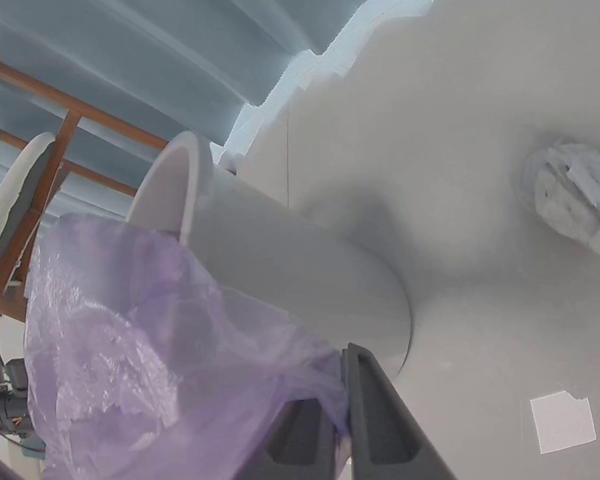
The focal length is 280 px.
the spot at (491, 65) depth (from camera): 26 cm
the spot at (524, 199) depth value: 20 cm
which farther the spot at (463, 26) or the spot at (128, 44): The spot at (128, 44)
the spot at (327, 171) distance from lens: 42 cm
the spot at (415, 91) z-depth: 34 cm
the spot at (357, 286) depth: 21 cm
